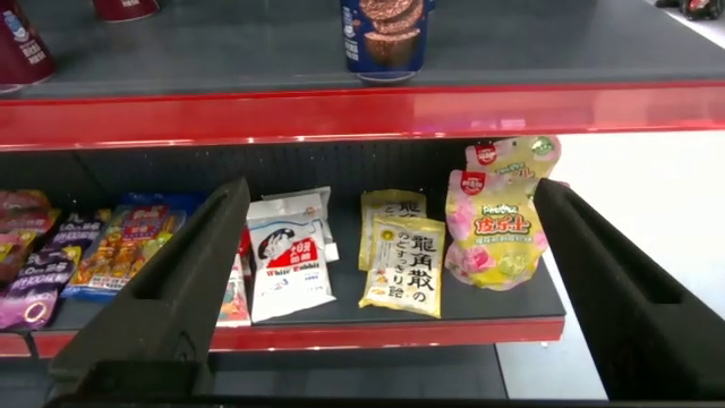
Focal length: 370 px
Q: In standard image pixel coordinates, would the check x(the yellow packet @ x=409, y=238) > x(the white packet @ x=292, y=289) pass?
Options: no | yes
A: yes
Q: Someone told to hand over the left one of the white packet @ x=292, y=289 and the yellow packet @ x=409, y=238, as seen in this photo, gives the white packet @ x=292, y=289. Was that wrong?
Options: no | yes
A: no
